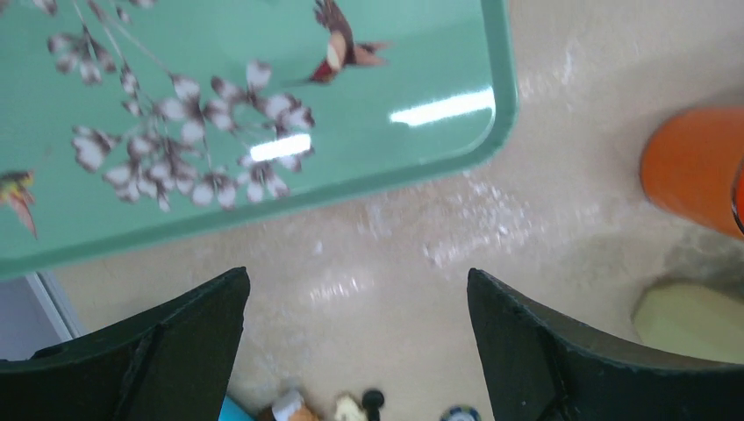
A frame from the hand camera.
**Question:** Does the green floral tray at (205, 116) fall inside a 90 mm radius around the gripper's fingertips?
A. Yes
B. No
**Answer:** B.

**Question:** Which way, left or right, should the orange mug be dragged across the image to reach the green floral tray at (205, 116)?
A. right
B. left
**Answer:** B.

